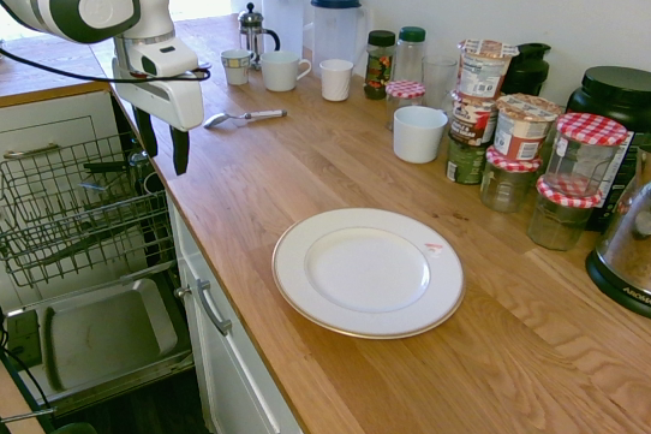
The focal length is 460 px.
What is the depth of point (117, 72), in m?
0.75
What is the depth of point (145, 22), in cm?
62.4
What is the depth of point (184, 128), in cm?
66.5
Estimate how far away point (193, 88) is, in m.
0.65
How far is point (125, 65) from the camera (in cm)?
65.9
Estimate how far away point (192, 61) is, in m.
0.65
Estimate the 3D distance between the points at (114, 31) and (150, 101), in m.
0.14
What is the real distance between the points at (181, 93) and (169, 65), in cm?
4.0
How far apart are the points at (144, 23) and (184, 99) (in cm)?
11.1
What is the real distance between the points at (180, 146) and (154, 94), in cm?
8.7
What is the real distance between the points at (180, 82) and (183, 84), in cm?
0.4
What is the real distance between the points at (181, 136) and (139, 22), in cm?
17.6
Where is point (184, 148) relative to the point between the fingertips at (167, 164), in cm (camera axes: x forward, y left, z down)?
-5.7, -4.2, -2.2
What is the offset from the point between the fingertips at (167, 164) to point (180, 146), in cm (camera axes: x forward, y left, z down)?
-6.5, -3.8, -2.5
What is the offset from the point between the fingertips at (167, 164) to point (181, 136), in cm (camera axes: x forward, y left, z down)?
-7.4, -4.2, -3.9
